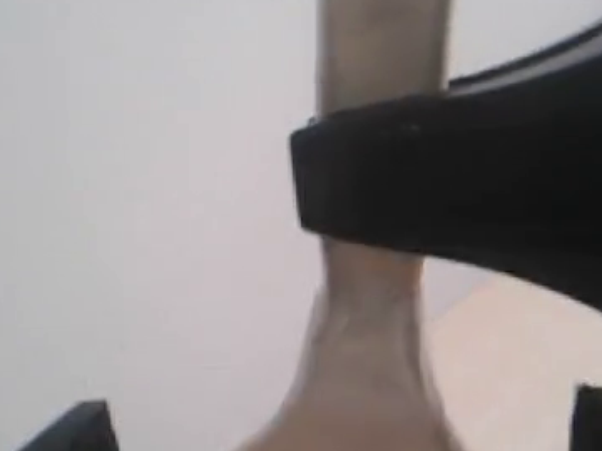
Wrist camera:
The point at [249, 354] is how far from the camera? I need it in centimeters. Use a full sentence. The z-distance from the camera to the point at [249, 354] is 57.0 centimeters.
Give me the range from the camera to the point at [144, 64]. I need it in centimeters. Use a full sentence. The z-distance from the camera to the point at [144, 64] is 48.0 centimeters.
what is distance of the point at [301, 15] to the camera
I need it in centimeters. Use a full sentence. The camera is separated from the point at [301, 15] by 53.9 centimeters.
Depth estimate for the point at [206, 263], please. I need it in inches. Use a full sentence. Seen from the camera, the point at [206, 263] lies at a depth of 21.0 inches.
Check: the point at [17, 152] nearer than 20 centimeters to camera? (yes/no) no
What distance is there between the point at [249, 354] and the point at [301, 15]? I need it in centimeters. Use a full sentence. The straight-line distance between the point at [249, 354] and the point at [301, 15] is 23.1 centimeters.
